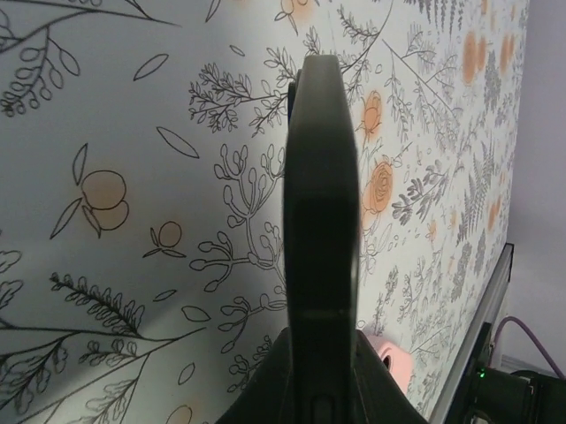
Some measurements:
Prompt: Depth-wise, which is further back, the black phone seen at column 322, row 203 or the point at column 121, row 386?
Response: The point at column 121, row 386.

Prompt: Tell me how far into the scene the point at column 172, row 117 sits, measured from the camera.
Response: 9.6 centimeters.

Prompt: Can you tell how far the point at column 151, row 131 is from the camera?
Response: 9.2 centimeters.

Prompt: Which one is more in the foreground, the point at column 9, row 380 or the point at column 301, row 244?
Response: The point at column 301, row 244.

